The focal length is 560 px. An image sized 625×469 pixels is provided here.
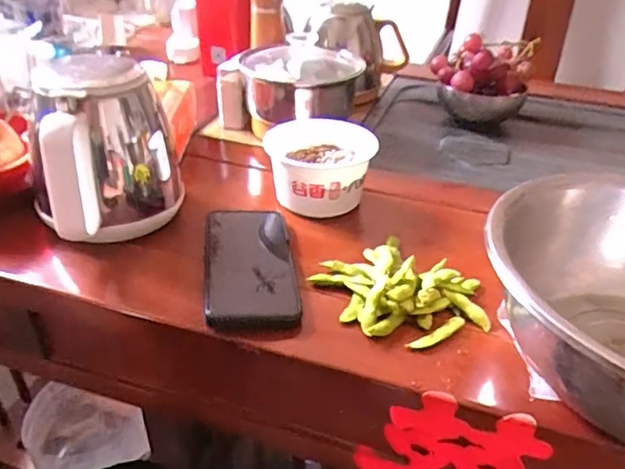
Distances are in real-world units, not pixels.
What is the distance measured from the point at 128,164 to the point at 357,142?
0.24 m

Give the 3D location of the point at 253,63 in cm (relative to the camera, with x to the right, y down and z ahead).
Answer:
(-7.8, -22.4, 73.9)

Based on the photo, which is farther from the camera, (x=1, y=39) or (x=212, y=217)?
(x=1, y=39)

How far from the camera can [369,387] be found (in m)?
0.42

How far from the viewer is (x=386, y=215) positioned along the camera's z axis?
60.2 cm

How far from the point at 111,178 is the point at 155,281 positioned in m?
0.17

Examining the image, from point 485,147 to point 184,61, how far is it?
1.756 ft

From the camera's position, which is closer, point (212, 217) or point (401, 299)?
point (401, 299)

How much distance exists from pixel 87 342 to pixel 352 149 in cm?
32.9

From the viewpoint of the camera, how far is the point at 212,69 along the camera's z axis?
952 mm

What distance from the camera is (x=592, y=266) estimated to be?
0.46 metres

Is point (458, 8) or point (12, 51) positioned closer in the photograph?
point (12, 51)

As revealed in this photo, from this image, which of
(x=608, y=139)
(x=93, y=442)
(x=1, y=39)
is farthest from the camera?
(x=93, y=442)

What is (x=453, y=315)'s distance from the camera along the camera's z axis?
0.46 metres

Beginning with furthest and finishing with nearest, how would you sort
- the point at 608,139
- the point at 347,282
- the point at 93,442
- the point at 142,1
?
the point at 142,1
the point at 93,442
the point at 608,139
the point at 347,282

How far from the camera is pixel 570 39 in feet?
5.50

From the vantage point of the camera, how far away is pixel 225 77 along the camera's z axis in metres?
0.74

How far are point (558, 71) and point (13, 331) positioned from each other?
5.603 ft

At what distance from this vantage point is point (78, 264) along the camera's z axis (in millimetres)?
515

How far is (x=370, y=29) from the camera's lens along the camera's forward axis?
2.889 feet

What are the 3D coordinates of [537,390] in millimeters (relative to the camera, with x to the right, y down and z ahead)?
(163, 113, 399)

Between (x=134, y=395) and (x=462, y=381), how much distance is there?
12.62 inches

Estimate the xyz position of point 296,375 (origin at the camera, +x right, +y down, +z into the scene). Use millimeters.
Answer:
(-13, 112, 443)
